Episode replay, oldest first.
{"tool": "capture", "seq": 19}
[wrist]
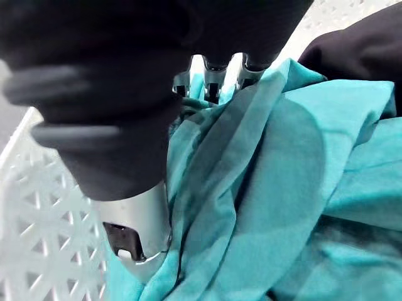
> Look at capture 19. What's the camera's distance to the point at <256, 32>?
Depth: 2.8 inches.
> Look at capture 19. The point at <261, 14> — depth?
2.6 inches or so.
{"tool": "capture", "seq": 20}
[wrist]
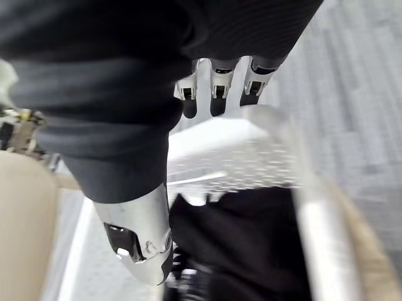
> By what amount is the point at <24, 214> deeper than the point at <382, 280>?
Depth difference is 6.4 inches.
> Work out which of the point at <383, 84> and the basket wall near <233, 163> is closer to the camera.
The basket wall near <233, 163> is in front.
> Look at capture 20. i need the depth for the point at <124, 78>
Around 1.7 inches.
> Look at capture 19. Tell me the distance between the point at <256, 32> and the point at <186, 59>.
Close to 1.3 inches.
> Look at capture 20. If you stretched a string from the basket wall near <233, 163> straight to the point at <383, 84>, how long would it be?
Somewhere around 26.5 inches.
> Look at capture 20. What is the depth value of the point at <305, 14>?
2.5 inches.
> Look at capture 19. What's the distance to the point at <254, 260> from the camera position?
It's roughly 3.0 inches from the lens.
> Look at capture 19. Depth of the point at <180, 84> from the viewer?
Approximately 5.4 inches.
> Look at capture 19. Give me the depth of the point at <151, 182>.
2.6 inches or so.
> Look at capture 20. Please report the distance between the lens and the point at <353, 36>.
The point at <353, 36> sits about 25.4 inches away.
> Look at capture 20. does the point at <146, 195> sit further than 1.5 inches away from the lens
yep
